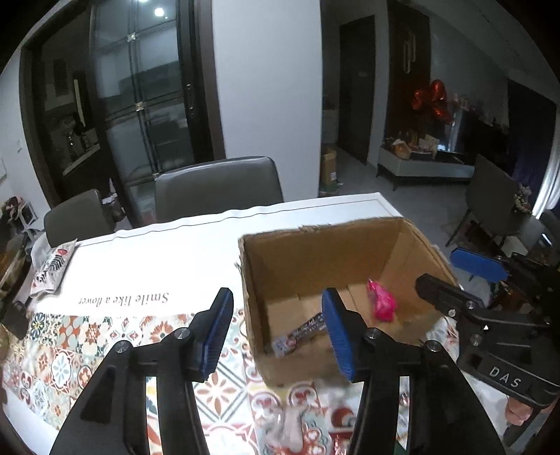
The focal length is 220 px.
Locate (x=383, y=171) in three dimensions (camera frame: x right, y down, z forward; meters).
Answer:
(1.246, -0.779, 2.234)

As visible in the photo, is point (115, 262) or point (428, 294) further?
point (115, 262)

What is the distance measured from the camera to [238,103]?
992 millimetres

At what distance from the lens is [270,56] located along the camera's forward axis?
2.762ft

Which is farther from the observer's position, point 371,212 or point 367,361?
point 371,212

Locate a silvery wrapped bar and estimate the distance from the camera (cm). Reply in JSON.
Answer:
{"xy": [298, 334], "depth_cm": 27.7}

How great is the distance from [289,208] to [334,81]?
325.7 cm

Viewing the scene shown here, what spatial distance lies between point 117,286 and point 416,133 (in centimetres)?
284.2

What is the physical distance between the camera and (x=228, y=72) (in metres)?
0.86

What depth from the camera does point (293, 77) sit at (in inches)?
37.17

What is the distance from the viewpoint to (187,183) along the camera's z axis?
55.3 cm

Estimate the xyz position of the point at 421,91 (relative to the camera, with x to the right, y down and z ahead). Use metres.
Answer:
(1.569, -1.587, 1.532)

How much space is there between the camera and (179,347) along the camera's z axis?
69 millimetres

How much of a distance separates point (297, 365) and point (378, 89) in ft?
8.85

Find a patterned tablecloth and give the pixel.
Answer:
(70, 350)

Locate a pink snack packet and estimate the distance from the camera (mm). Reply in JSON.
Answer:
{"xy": [382, 301], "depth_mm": 283}

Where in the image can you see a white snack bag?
(52, 265)

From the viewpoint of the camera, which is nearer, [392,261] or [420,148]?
[392,261]

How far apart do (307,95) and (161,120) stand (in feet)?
2.88

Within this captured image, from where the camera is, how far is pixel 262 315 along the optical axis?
0.32 meters

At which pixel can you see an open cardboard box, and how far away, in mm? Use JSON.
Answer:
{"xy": [308, 245], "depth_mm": 266}

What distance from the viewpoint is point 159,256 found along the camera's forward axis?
1.446 feet
